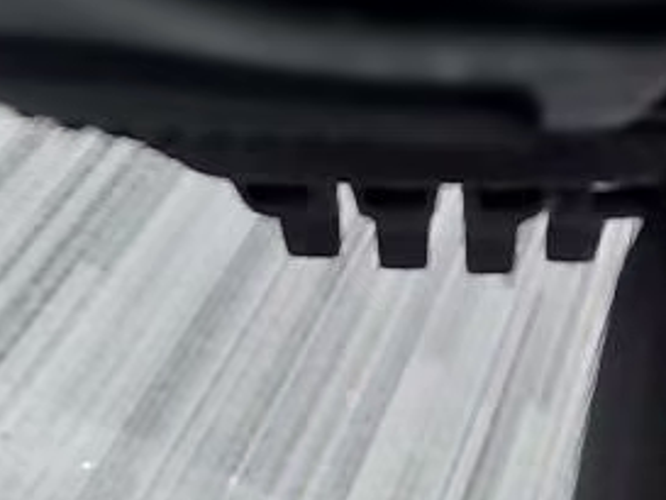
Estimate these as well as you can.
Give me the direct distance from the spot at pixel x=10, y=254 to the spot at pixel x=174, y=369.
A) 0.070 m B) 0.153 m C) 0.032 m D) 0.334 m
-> B)
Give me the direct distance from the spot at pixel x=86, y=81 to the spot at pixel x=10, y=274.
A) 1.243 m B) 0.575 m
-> B)
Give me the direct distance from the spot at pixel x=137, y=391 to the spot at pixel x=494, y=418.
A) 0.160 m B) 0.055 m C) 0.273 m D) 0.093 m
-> C)
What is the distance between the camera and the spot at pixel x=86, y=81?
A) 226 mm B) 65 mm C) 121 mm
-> B)
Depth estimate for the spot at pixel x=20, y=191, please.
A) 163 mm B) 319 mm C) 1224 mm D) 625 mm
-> D)
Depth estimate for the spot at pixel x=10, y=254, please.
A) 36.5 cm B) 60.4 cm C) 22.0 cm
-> B)
